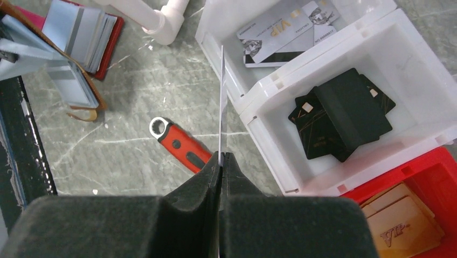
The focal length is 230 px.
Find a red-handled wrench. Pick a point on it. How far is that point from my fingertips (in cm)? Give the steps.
Where the fingertips would meet: pixel (223, 157), depth ≈ 14.9 cm
Red-handled wrench: pixel (185, 148), depth ≈ 31.9 cm
Forward = object depth - fingertip depth = 31.9 - 14.9 = 17.0 cm
Right of the fingertips ≈ -5.9 cm
Down from the fingertips ≈ 0.9 cm
Straight-line distance = √(forward² + right² + down²) = √(17.0² + (-5.9)² + 0.9²) = 18.0 cm
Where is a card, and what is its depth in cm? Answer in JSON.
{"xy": [283, 22], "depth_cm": 30.1}
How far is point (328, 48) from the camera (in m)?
0.220
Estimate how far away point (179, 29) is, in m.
0.334
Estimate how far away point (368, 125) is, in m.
0.271
